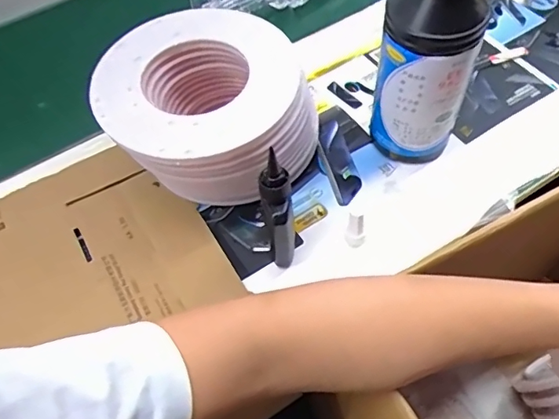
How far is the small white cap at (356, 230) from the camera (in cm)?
48.1
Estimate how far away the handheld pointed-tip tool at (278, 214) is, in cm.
43.9
